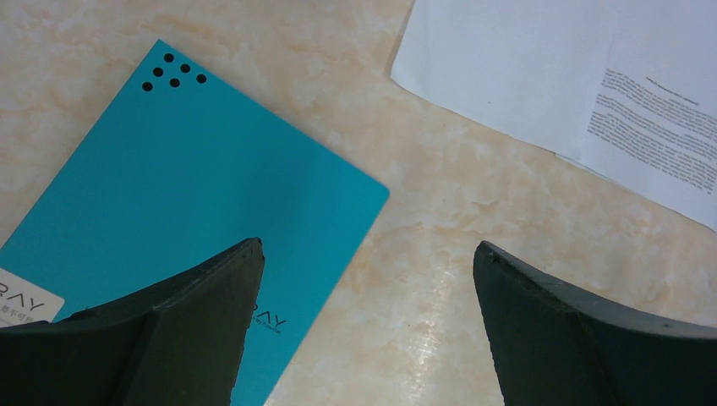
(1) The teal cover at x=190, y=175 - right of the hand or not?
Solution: no
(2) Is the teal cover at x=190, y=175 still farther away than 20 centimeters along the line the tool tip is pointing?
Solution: no
